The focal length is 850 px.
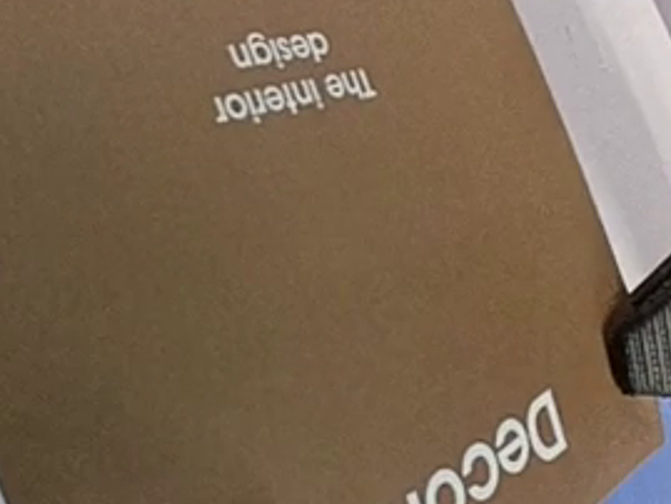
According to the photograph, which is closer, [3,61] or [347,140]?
[3,61]

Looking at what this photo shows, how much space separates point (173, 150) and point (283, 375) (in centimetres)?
3.7

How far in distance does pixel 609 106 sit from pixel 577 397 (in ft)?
0.688

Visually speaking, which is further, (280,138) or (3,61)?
(280,138)

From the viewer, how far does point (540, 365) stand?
0.174 m

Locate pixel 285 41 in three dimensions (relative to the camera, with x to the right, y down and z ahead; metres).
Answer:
(-0.008, -0.037, 0.146)

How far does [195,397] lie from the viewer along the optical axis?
0.115 meters

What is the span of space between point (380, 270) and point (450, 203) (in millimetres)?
27

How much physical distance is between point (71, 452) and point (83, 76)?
2.09 inches

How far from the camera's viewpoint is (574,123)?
32.5 cm

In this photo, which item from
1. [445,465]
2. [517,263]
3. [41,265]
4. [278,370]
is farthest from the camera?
[517,263]

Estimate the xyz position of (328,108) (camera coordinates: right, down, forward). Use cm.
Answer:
(-0.1, -2.5, 14.8)

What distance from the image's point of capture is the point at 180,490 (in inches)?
4.33

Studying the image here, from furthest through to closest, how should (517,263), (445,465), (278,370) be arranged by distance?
1. (517,263)
2. (445,465)
3. (278,370)

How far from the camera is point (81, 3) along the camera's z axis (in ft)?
0.388

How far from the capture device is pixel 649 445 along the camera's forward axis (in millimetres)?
201

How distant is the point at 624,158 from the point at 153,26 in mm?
270

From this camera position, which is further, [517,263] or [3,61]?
[517,263]

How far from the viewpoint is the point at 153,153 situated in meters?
0.121

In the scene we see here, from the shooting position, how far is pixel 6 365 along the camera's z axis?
9.8 cm

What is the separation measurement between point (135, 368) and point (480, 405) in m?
0.073

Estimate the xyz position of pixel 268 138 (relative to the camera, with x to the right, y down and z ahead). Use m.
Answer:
(-0.011, -0.018, 0.137)

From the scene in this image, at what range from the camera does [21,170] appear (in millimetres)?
105
